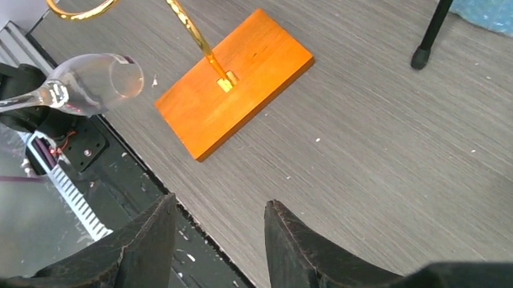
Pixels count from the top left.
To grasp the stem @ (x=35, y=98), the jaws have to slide left.
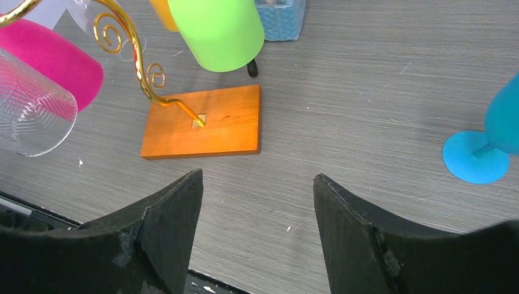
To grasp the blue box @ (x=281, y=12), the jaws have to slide right.
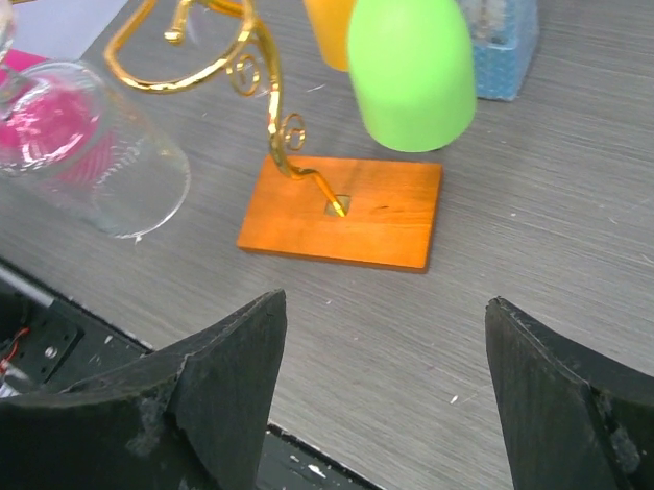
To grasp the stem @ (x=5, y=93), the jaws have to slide left.
